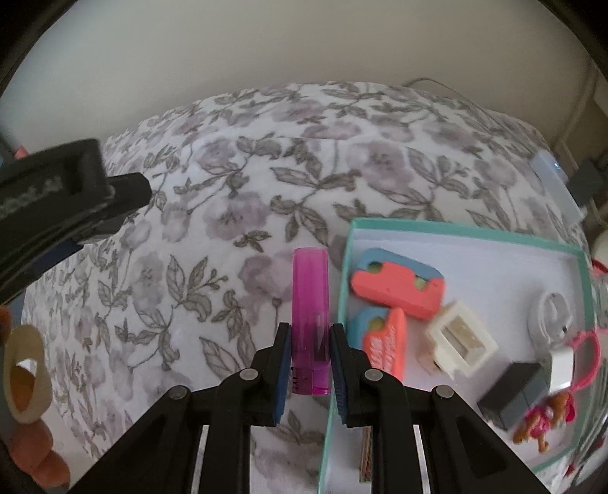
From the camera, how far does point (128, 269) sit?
241mm

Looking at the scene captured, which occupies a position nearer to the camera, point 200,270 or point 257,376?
point 257,376

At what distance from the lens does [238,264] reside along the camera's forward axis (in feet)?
0.70

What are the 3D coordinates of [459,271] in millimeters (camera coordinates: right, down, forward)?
(135, 19, 172)

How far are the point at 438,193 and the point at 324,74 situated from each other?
0.31 metres

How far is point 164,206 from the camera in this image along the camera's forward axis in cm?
27.1

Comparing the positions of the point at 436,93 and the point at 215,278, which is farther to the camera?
the point at 436,93

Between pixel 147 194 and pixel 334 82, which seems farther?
pixel 334 82

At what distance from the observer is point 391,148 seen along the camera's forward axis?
0.792ft

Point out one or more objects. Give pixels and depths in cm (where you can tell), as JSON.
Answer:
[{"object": "black block", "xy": [511, 396]}, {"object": "translucent magenta lighter", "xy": [309, 289], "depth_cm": 12.3}, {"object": "small doll charm", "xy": [541, 419]}, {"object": "beige tape roll", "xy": [24, 377]}, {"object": "teal-rimmed white box", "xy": [457, 228], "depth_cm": 16.3}, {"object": "cream block", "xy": [461, 339], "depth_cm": 12.8}]

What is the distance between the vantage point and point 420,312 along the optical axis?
149 mm

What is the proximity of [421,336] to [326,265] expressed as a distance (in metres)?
0.10

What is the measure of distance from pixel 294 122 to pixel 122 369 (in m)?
0.38

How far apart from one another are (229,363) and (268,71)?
47.5 cm

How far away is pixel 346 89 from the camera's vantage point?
31.7 cm

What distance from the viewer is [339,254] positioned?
20.2 cm

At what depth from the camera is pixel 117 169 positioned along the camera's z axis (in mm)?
367

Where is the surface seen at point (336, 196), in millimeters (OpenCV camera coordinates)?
(31, -50, 226)
